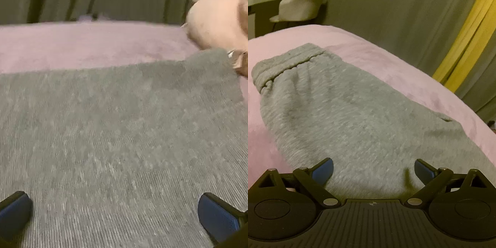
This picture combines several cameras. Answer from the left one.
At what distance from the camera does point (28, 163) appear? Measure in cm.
15.0 centimeters

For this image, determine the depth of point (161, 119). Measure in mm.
205 millimeters

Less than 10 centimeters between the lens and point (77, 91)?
No

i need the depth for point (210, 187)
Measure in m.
0.158 meters

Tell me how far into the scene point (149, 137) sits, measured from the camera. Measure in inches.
7.3 inches

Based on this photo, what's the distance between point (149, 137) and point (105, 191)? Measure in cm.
5.8 centimeters

